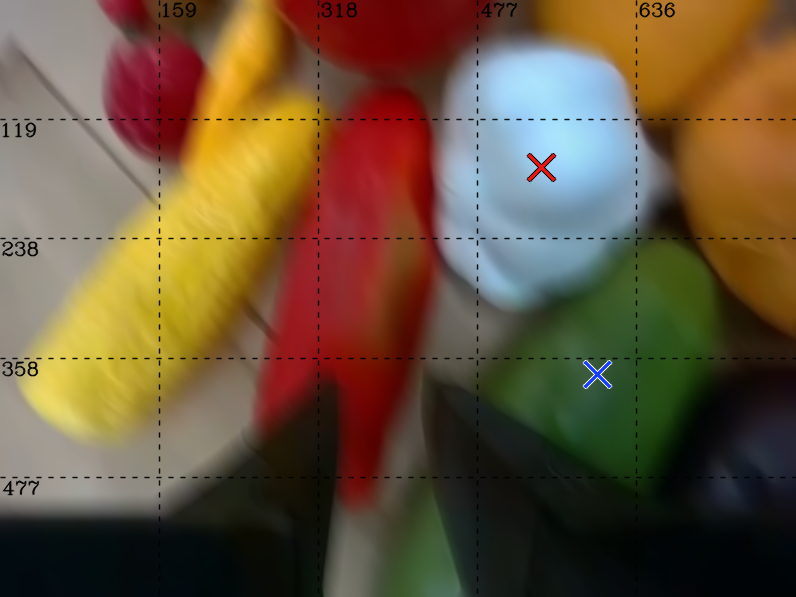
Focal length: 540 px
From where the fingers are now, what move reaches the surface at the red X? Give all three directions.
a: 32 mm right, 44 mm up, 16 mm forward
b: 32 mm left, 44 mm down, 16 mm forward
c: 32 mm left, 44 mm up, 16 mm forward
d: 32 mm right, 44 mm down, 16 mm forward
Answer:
a
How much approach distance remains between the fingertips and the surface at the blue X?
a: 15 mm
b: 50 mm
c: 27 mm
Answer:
a
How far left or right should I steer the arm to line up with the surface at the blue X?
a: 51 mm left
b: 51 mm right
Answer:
b
